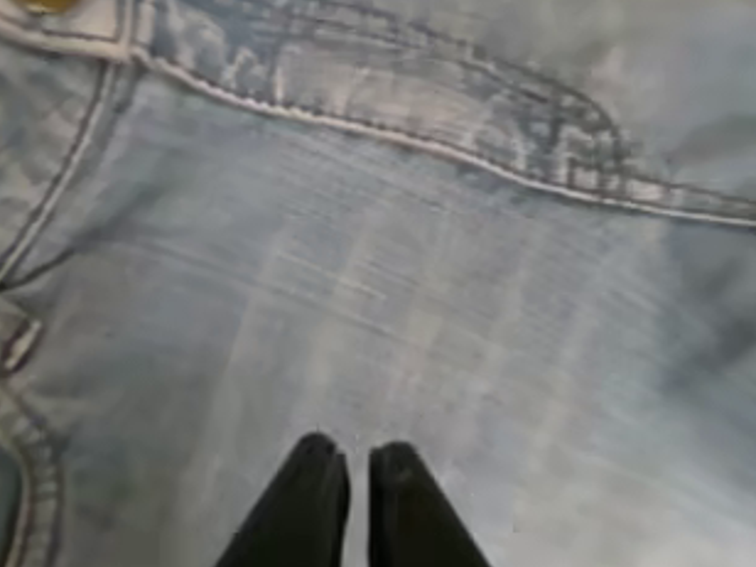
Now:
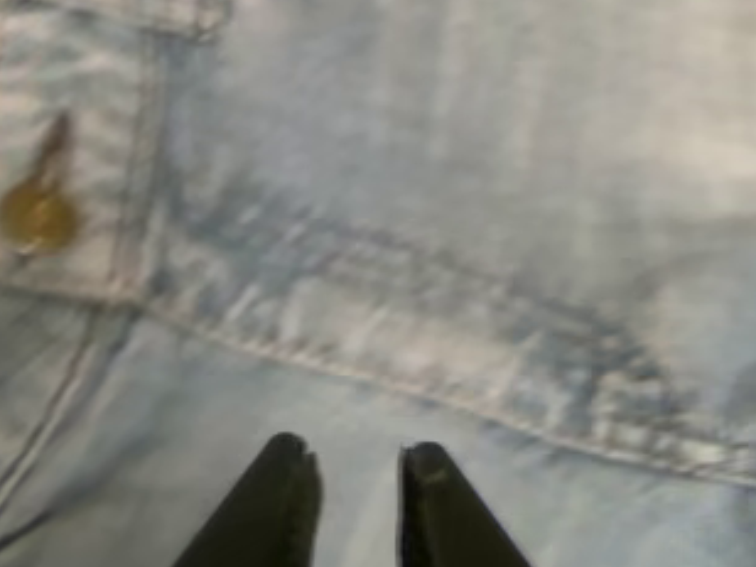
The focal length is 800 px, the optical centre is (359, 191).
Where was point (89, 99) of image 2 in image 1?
out of view
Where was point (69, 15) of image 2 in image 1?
out of view
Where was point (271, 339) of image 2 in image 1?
[265, 96]
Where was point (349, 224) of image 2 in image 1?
out of view
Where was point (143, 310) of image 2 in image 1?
[147, 67]
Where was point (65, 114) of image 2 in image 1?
out of view
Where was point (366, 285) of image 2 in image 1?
[349, 48]
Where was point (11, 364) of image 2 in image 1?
[28, 117]
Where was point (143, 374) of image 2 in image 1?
[150, 126]
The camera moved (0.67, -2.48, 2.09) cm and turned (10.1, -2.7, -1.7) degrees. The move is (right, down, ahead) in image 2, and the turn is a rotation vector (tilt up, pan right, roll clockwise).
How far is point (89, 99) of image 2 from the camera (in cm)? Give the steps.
In image 1: out of view, so can't triangulate
Depth ~ 20.0 cm
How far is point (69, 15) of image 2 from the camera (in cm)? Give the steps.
In image 1: out of view, so can't triangulate
Depth ~ 20.4 cm
